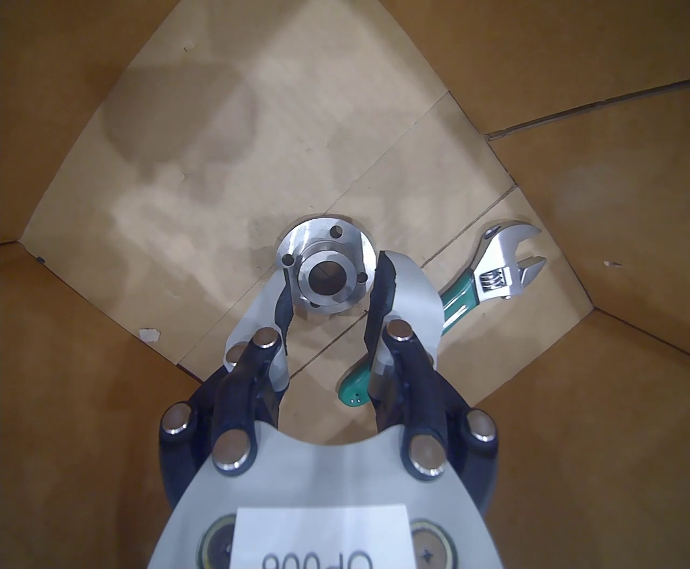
I want the one farther from the camera, the round steel flange at [323, 269] or the spot at pixel [517, 74].
round steel flange at [323, 269]
I want the one farther from the camera, the spot at pixel [478, 85] or the spot at pixel [430, 220].
spot at pixel [430, 220]
I want the one farther from the camera, the spot at pixel [208, 107] or the adjustable wrench at [488, 280].
adjustable wrench at [488, 280]
